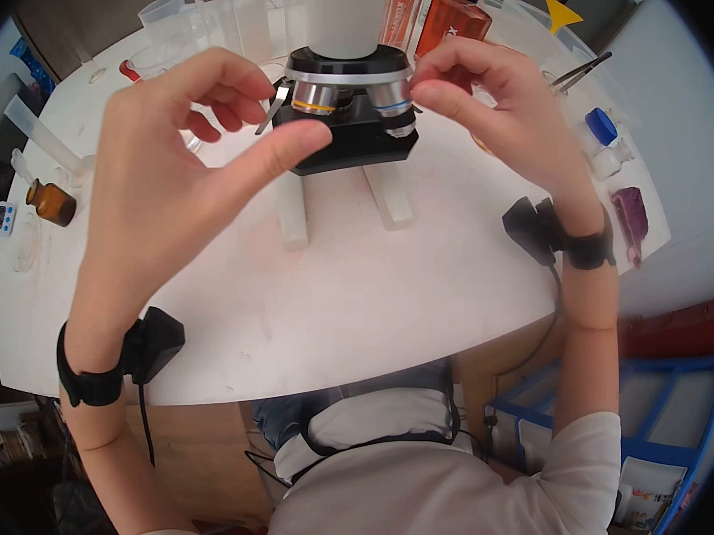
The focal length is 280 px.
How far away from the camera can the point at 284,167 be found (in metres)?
0.10

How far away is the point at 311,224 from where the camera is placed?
0.760 ft

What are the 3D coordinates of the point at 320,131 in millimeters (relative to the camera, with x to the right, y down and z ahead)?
(-13, -52, 94)

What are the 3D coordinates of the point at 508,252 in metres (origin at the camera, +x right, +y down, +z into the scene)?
(0.153, -0.015, 0.246)

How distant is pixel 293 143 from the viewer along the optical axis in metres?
0.09

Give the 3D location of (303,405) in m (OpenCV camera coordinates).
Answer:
(-0.071, 0.188, 0.335)

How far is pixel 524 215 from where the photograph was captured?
19.6 cm

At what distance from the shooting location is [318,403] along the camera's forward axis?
324 millimetres

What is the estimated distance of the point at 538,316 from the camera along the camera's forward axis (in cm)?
24.5

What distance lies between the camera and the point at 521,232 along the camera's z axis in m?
0.20

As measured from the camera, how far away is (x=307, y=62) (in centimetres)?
9.6

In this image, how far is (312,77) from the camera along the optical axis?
0.10 meters
